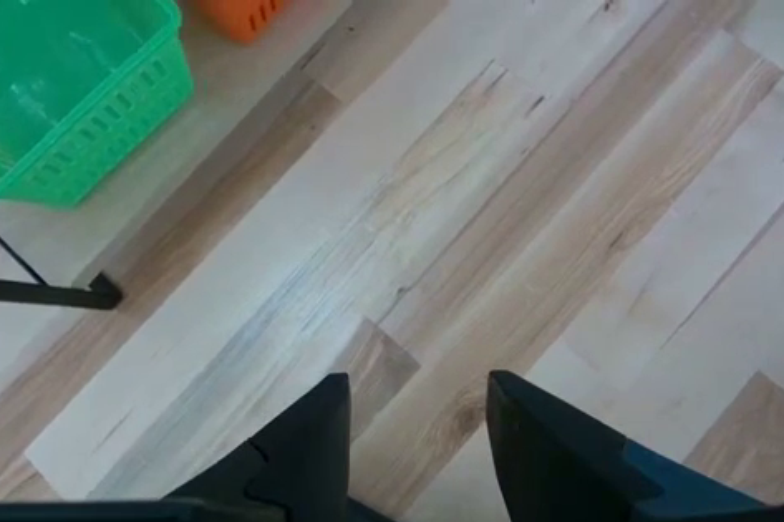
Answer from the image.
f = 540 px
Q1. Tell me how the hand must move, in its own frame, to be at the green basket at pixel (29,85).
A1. 7.7 inches to the left, 2.7 inches up and 8.4 inches forward.

